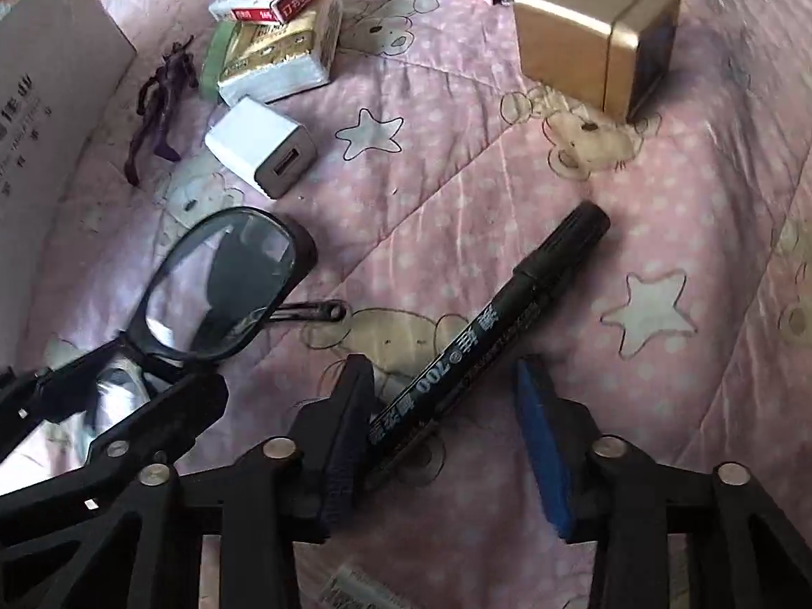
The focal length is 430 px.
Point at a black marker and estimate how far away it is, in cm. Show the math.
Position in the image: (537, 281)
Edge pixels: (463, 329), (495, 359)
Size in the image = √((495 − 463)² + (359 − 329)²) = 44 px
True size ≈ 1.2 cm
Depth = focal length × true size ÷ size in the image = 430 × 1.2 ÷ 44 = 11.7 cm
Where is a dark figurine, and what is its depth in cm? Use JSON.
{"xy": [176, 72], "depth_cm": 21.3}
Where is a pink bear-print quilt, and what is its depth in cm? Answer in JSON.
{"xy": [785, 303], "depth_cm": 11.4}
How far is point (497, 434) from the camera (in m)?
0.116
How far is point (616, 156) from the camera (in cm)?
14.9
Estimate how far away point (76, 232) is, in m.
0.187
